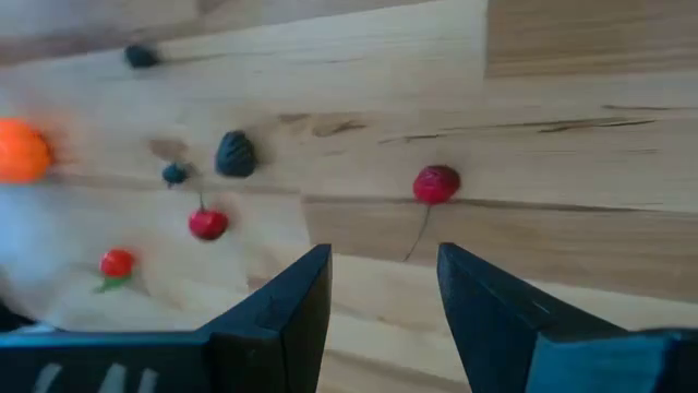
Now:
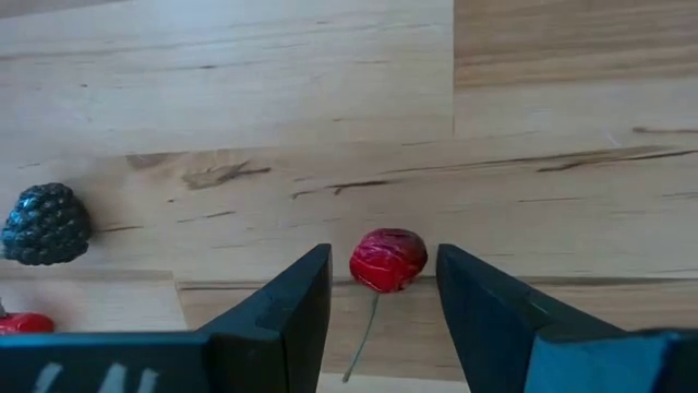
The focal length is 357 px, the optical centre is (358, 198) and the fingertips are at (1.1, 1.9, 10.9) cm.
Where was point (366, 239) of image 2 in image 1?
[423, 172]
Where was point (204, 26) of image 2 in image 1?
[332, 37]
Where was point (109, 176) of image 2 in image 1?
[268, 127]
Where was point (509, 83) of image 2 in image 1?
[522, 74]
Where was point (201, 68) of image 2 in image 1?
[328, 62]
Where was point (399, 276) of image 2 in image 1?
[442, 192]
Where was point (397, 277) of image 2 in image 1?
[440, 193]
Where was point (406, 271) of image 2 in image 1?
[446, 189]
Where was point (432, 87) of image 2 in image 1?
[470, 76]
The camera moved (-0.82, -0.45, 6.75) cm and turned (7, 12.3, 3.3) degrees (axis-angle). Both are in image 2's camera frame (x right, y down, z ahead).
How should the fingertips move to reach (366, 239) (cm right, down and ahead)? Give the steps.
Match in image 1: (423, 172)
Lens distortion: small
Corrected for the turn = (423, 172) rotated by (-7, -12.3, -3.3) degrees = (345, 214)
Shift in y = 214 - 239 = -25 px
Pixels from centre = 214 - 198 = 16 px
Depth = (focal length · move down - pixels from centre · move ahead) / shift = (357 · (-0.45) - 16 · 6.75) / (-25) = (-160.65 - 108) / (-25) = -268.65 / (-25) = 10.7 cm
Right of the camera = (x - centre x) · depth / focal length = (366 - 358) · 10.7 / 357 = 0.2 cm
Down from the camera = (y - centre y) · depth / focal length = (239 - 198) · 10.7 / 357 = 1.2 cm
Offset = (right, down, depth) - fingertips = (0.2, 1.2, 10.7) - (1.1, 1.9, 10.9) = (-0.9, -0.7, -0.2) cm
Would closing now pinch that exact spot? yes
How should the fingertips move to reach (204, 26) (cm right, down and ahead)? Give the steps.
Match in image 1: (332, 37)
Lens distortion: small
Corrected for the turn = (332, 37) rotated by (-7, -12.3, -3.3) degrees = (247, 86)
Shift in y = 86 - 26 = 60 px
Pixels from centre = 86 - 198 = -112 px
Depth = (focal length · move down - pixels from centre · move ahead) / shift = (357 · (-0.45) - (-112) · 6.75) / 60 = (-160.65 - (-756)) / 60 = 595.35 / 60 = 9.9 cm
Right of the camera = (x - centre x) · depth / focal length = (204 - 358) · 9.9 / 357 = -4.3 cm
Down from the camera = (y - centre y) · depth / focal length = (26 - 198) · 9.9 / 357 = -4.8 cm
Offset = (right, down, depth) - fingertips = (-4.3, -4.8, 9.9) - (1.1, 1.9, 10.9) = (-5.4, -6.7, -1.0) cm
Would closing now pinch that exact spot? no
